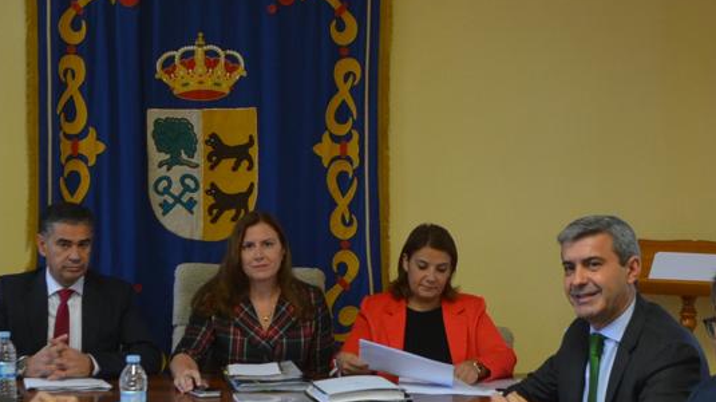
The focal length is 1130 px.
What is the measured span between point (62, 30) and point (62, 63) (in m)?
0.15

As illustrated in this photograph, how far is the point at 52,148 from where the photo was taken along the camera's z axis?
4943 millimetres

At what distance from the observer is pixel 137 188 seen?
5013mm

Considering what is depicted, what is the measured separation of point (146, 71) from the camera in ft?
16.6

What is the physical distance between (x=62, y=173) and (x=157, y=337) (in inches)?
33.6

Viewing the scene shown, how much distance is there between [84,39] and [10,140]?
564 millimetres

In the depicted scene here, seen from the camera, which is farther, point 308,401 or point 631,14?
point 631,14

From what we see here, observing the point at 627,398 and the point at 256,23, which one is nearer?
the point at 627,398

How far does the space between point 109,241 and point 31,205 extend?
1.24 ft

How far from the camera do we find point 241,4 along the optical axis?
512cm

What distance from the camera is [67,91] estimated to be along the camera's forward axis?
16.3 feet

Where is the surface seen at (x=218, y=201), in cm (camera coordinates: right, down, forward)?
(-64, 0, 512)

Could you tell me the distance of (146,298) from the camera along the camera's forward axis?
506 centimetres

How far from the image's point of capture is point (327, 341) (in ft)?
14.1

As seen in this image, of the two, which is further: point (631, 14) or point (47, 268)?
point (631, 14)

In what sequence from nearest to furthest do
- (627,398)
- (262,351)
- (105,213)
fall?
(627,398) → (262,351) → (105,213)

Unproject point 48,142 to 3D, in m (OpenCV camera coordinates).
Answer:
(-1.38, -0.26, 4.94)

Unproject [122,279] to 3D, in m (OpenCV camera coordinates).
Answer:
(-1.02, 0.34, 4.82)

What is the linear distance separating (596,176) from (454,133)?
715 mm

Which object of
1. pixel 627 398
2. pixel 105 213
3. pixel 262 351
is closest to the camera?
pixel 627 398

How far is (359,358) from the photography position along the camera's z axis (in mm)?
3941

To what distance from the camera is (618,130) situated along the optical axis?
5.49 meters

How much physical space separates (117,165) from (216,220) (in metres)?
0.51
